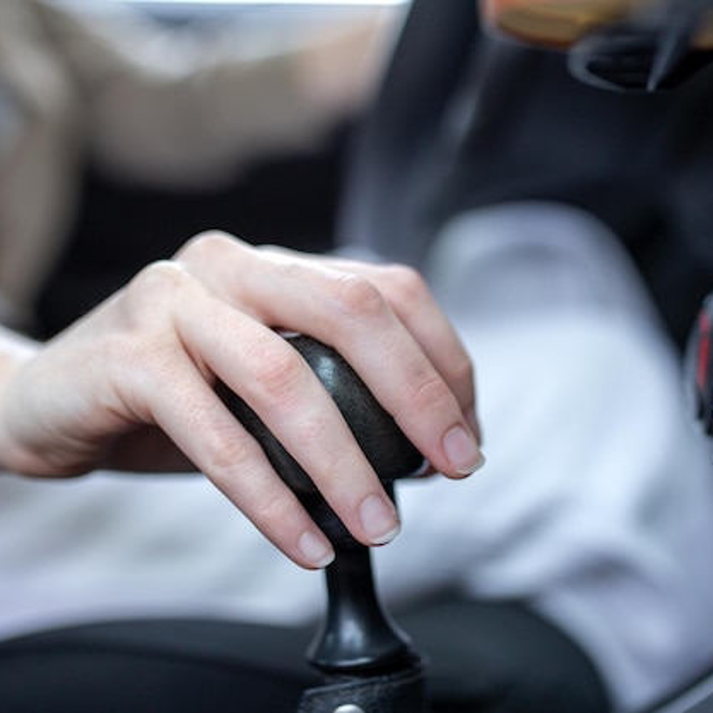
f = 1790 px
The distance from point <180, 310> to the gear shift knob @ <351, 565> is 3.6 inches.
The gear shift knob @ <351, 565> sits 20.9 inches from the camera.
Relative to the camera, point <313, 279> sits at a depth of 20.2 inches.
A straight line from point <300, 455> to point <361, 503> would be 0.9 inches long.
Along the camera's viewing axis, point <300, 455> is 19.1 inches out.
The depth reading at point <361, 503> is 19.3 inches.
